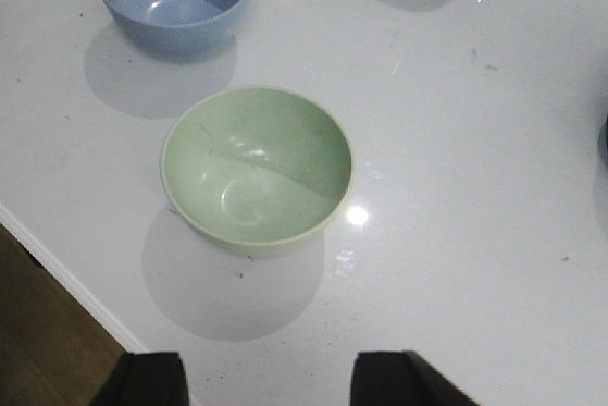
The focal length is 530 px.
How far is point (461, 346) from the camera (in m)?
0.37
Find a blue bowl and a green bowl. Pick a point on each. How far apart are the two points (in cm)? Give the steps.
Blue bowl: at (162, 26), depth ≈ 42.6 cm
Green bowl: at (256, 160), depth ≈ 41.8 cm
Gap in the image plane ≈ 13.0 cm
Depth gap = 42.6 - 41.8 = 0.8 cm
Total distance = √(gap in the image plane² + depth gap²) = √(13.0² + 0.8²) = 13.0 cm
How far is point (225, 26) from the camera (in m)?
0.45
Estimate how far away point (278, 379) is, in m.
0.36
